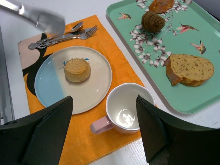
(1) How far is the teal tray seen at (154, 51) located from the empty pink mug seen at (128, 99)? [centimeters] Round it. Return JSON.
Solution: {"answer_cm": 21}
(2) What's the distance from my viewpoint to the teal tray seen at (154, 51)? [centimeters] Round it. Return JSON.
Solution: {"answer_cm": 41}
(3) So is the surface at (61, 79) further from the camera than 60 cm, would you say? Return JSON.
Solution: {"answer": false}
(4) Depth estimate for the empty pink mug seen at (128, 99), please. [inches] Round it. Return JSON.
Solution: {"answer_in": 11}
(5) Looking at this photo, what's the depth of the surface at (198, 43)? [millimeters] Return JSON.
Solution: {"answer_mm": 414}
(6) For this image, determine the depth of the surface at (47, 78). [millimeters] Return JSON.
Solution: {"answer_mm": 369}
